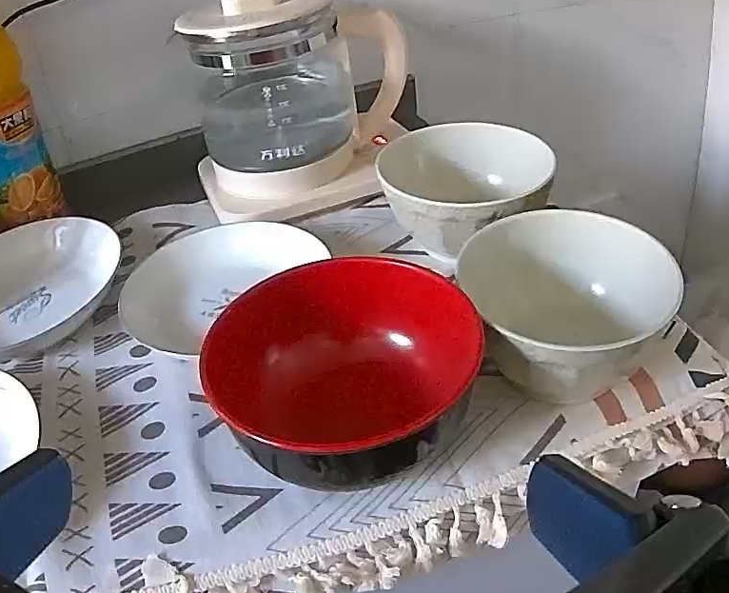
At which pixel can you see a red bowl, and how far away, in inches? x=340, y=368, 19.2 inches
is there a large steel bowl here no
